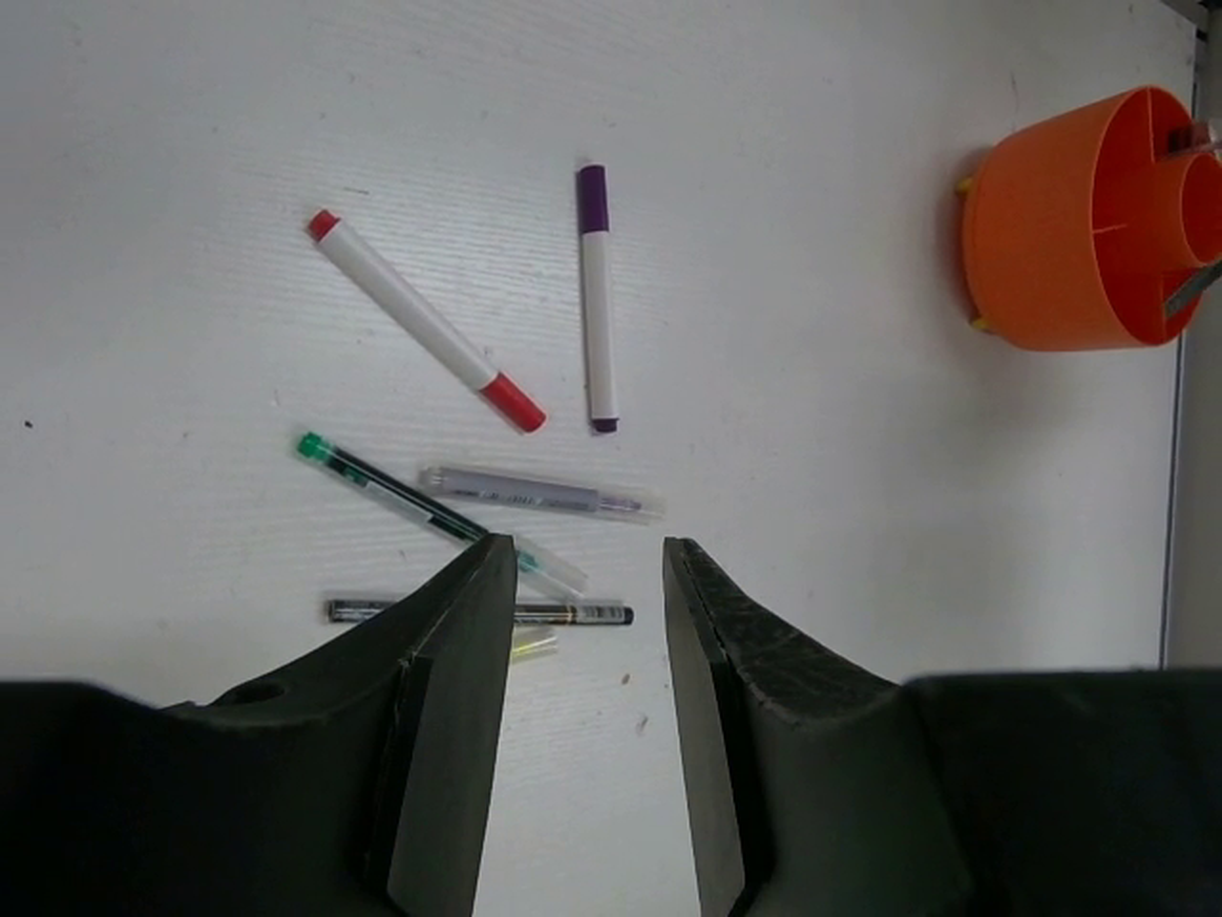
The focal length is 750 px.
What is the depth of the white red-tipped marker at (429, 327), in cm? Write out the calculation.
True size ≈ 12.2 cm
Opposite edges: (314, 218), (536, 429)
Size in pixels = √((536 - 314)² + (429 - 218)²) = 306 px
Depth = focal length · true size / size in pixels = 750 · 12.2 / 306 = 29.9 cm
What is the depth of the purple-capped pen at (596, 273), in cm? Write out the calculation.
True size ≈ 12.3 cm
Opposite edges: (590, 165), (605, 432)
Size in pixels = √((605 - 590)² + (432 - 165)²) = 267 px
Depth = focal length · true size / size in pixels = 750 · 12.3 / 267 = 34.6 cm
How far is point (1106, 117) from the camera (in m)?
0.406
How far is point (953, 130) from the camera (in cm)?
48.1
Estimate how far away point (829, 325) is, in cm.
43.1
